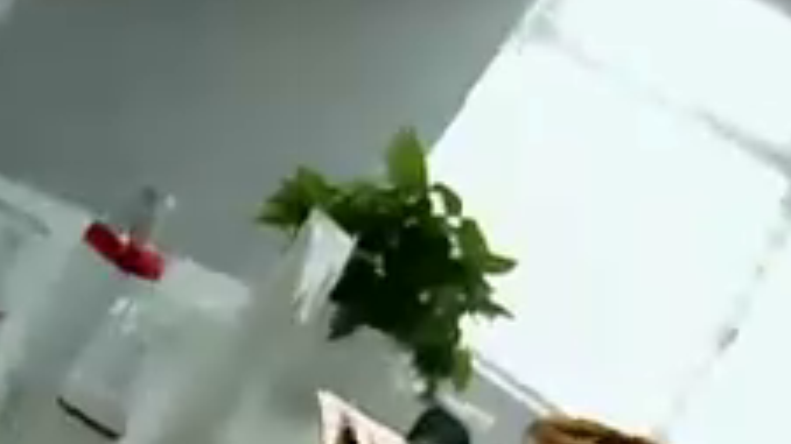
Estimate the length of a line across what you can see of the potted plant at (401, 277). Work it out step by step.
True size: about 30.6 cm
Opposite edges: (362, 178), (444, 386)
Apparent size = sqrt((444 - 362)^2 + (386 - 178)^2) = 224 px
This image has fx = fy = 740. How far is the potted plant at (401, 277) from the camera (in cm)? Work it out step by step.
Distance = focal length * true size / apparent size = 740 * 30.6 / 224 = 101.1 cm
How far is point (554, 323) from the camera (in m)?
2.253
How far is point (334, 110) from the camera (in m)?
2.614
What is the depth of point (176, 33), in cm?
292.4
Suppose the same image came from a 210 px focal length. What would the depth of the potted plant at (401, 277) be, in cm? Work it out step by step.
Distance = focal length * true size / apparent size = 210 * 30.6 / 224 = 28.7 cm
